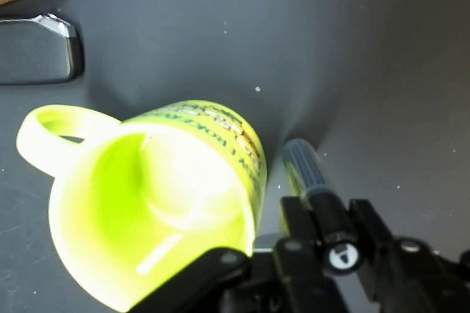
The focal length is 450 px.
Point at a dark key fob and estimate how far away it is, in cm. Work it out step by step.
Position in the image: (11, 51)
Edges: (13, 19), (19, 84)
Apparent size = √((19 − 13)² + (84 − 19)²) = 65 px
Real size ≈ 3.6 cm
Depth = focal length × real size ÷ apparent size = 450 × 3.6 ÷ 65 = 24.9 cm
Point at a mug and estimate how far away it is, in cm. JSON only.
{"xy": [157, 189], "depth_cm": 27.1}
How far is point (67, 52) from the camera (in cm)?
24.9
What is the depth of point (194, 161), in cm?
26.5
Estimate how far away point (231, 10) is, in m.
0.245
